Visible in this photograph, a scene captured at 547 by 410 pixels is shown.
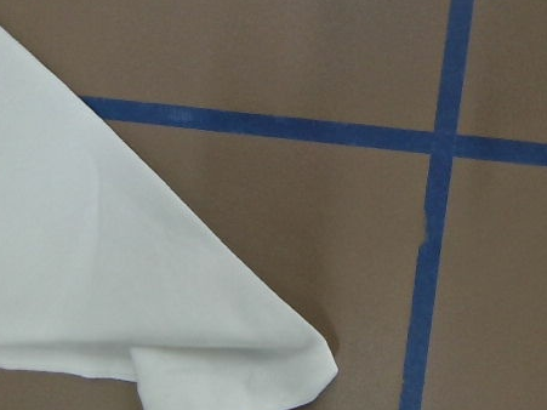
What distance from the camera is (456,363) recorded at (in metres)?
0.254

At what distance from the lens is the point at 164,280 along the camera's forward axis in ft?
0.870

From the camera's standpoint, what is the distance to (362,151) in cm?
25.1

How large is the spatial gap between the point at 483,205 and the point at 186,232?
0.445 ft

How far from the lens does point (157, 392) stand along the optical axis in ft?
0.820

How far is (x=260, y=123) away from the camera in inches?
10.12

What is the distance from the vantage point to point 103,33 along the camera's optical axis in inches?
10.40

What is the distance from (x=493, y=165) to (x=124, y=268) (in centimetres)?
17.5

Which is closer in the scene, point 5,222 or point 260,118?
point 260,118

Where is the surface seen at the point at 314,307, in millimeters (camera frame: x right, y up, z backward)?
(19, -48, -262)

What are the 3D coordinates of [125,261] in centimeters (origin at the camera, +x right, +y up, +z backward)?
(-6.9, -2.6, -26.8)

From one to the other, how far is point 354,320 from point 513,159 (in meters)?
0.102

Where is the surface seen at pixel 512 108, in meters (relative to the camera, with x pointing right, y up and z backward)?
(0.105, 0.042, -0.240)

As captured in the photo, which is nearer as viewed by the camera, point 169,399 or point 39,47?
point 169,399

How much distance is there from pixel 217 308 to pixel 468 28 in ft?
0.551

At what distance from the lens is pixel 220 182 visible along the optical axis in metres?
0.263

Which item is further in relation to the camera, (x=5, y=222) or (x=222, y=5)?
(x=5, y=222)

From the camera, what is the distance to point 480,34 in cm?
24.0

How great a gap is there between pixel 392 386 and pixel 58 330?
0.160m

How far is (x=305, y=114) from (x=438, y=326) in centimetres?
11.4

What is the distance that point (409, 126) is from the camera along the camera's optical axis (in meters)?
0.247
